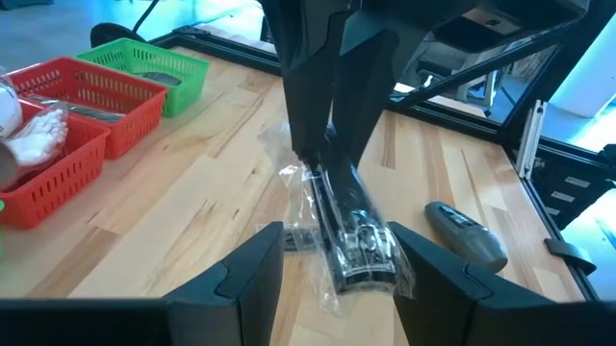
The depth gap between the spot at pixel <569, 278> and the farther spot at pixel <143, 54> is 5in.
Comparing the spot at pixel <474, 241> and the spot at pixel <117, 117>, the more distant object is the spot at pixel <117, 117>.
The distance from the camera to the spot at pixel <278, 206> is 14in.
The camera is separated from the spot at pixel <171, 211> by 13in.
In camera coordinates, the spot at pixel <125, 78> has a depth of 16in.
